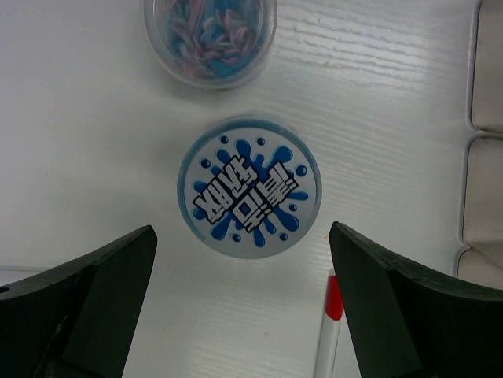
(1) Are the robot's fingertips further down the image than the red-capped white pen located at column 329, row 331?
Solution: no
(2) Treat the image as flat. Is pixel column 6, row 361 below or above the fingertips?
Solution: below
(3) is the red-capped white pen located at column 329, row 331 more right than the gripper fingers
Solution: yes
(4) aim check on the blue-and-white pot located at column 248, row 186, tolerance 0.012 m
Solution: no
